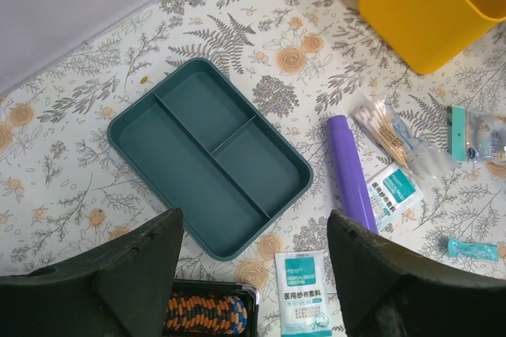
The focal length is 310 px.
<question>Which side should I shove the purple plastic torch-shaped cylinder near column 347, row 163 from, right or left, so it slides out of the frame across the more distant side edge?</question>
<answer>right</answer>
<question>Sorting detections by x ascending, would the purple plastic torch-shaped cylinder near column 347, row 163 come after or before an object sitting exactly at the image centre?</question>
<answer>after</answer>
